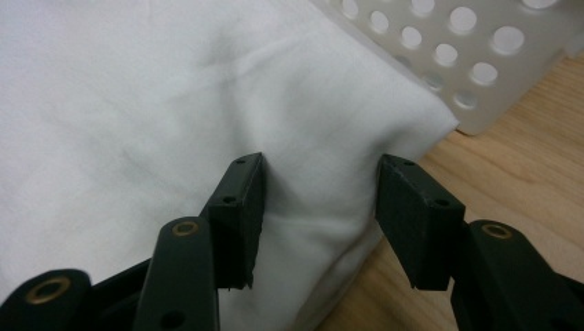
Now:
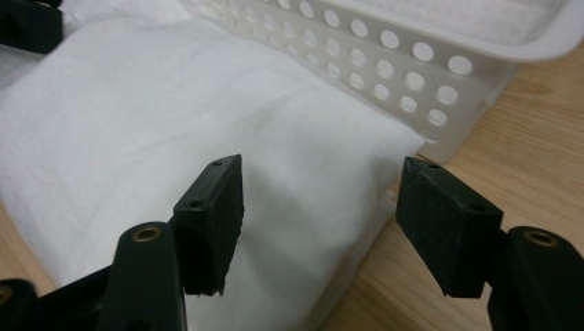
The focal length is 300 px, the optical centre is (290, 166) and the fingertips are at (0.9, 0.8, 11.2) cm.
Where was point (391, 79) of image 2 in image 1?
[428, 18]
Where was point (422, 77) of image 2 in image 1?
[474, 15]
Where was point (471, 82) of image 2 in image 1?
[552, 20]
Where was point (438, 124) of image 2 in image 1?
[483, 84]
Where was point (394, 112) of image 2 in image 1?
[423, 68]
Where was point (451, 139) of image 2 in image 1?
[496, 104]
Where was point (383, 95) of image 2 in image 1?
[412, 43]
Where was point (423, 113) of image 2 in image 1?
[464, 69]
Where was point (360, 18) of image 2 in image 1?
out of view
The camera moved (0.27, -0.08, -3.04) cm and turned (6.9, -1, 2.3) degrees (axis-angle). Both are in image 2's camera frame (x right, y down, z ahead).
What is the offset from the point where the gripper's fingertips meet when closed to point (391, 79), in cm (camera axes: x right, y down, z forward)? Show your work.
In image 1: (428, 18)
Lens distortion: small
Without the rotation = (428, 18) rotated by (-6.9, 1, -2.3) degrees = (422, 54)
Shift in x = 422 - 391 = 31 px
Pixels from centre = 422 - 290 = 132 px
Depth = (focal length · move right - pixels from centre · move ahead) / shift = (300 · 0.27 - 132 · (-3.04)) / 31 = (81 - (-401.28)) / 31 = 482.28 / 31 = 15.6 cm
Right of the camera = (x - centre x) · depth / focal length = (391 - 290) · 15.6 / 300 = 5.3 cm
Down from the camera = (y - centre y) · depth / focal length = (79 - 166) · 15.6 / 300 = -4.5 cm
Offset = (right, down, depth) - fingertips = (5.3, -4.5, 15.6) - (0.9, 0.8, 11.2) = (4.4, -5.3, 4.4) cm
Between the fingers? no
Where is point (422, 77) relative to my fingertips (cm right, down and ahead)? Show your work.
In image 1: (474, 15)
Lens distortion: small
Without the rotation = (474, 15) rotated by (-6.9, 1, -2.3) degrees = (466, 50)
Shift in x = 466 - 422 = 44 px
Pixels from centre = 466 - 290 = 176 px
Depth = (focal length · move right - pixels from centre · move ahead) / shift = (300 · 0.27 - 176 · (-3.04)) / 44 = (81 - (-535.04)) / 44 = 616.04 / 44 = 14.0 cm
Right of the camera = (x - centre x) · depth / focal length = (422 - 290) · 14.0 / 300 = 6.2 cm
Down from the camera = (y - centre y) · depth / focal length = (77 - 166) · 14.0 / 300 = -4.2 cm
Offset = (right, down, depth) - fingertips = (6.2, -4.2, 14.0) - (0.9, 0.8, 11.2) = (5.3, -5.0, 2.8) cm
Between the fingers? no
